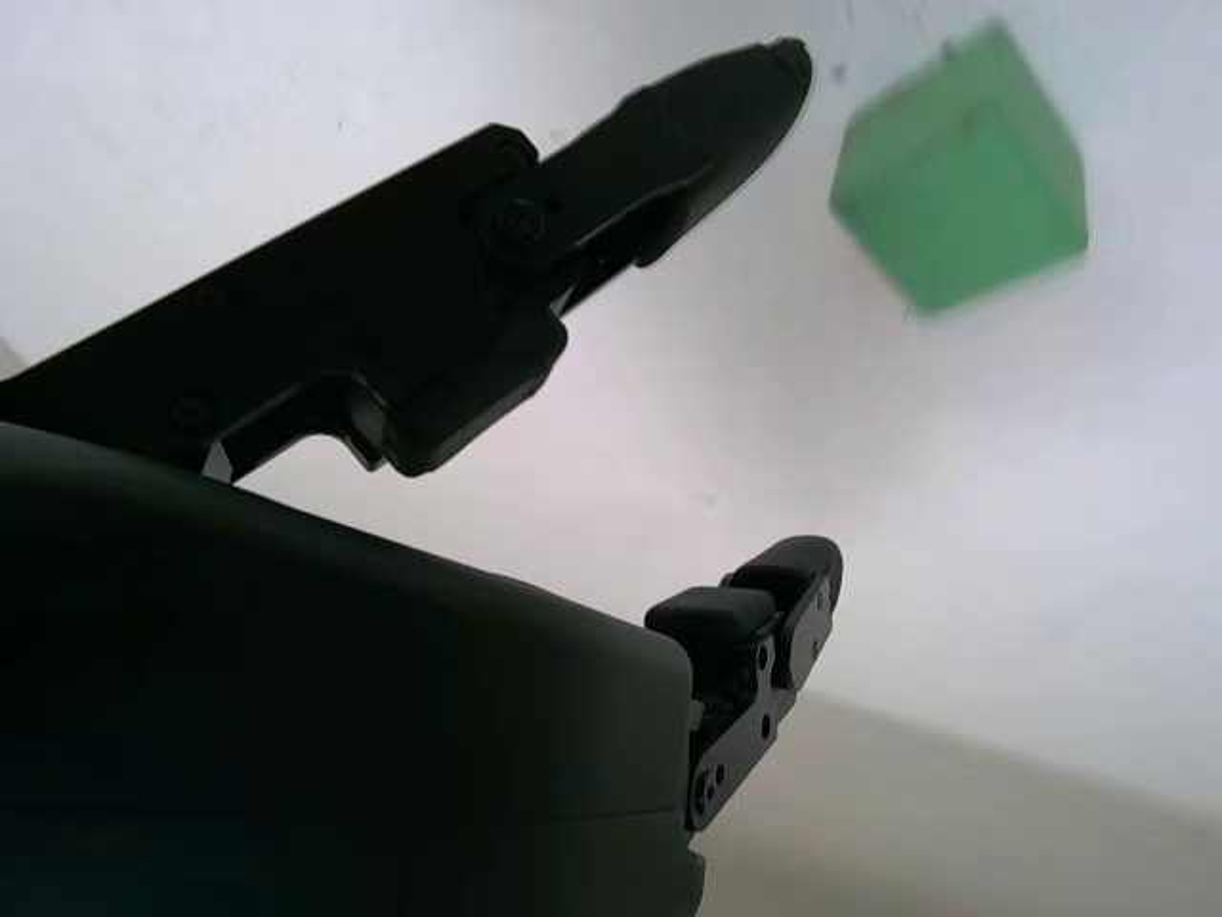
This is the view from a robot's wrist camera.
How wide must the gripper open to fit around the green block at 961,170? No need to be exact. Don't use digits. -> Sixty-six millimetres.
